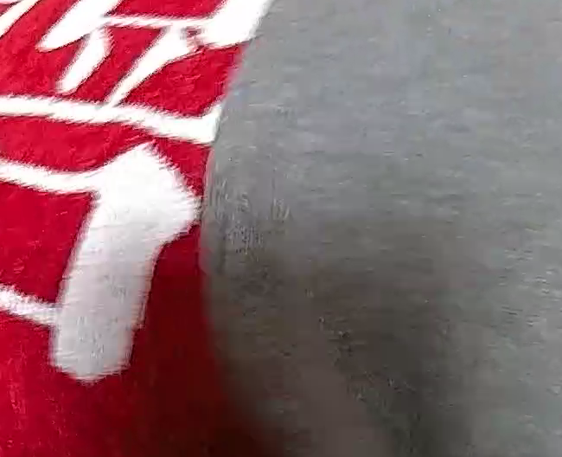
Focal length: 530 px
how far away is point 399,189 from the camera in this shot
=> Looking through the camera, point 399,189 is about 12.4 cm away.
Relative to the camera, is point 390,402 farther off than point 224,86? Answer yes or no.
=> no
Of point 369,260 and point 180,105, is the latter farther from the camera? Answer yes or no.
=> yes
Could you estimate how far point 232,265 is from the camera?
=> Measured from the camera, point 232,265 is 11.8 cm away.
Please tell me the depth of point 539,411 as seen from the camera.
=> Point 539,411 appears at a camera distance of 9.9 cm.
